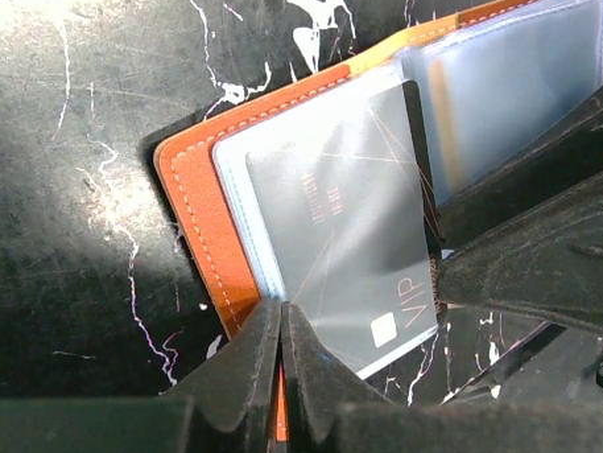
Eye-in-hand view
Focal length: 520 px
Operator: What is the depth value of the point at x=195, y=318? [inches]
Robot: 5.5 inches
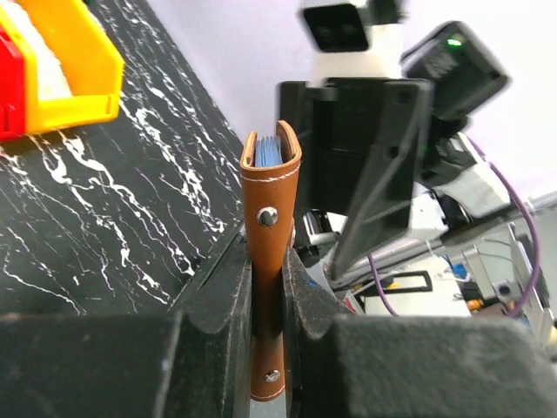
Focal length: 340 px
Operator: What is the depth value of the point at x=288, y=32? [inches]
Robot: 25.6 inches
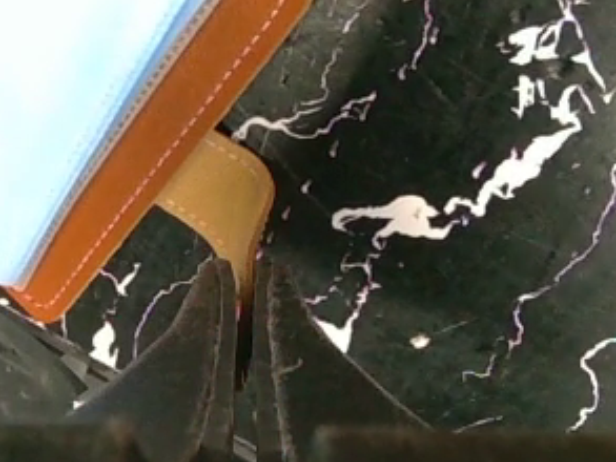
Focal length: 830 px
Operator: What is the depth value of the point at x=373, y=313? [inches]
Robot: 7.0 inches
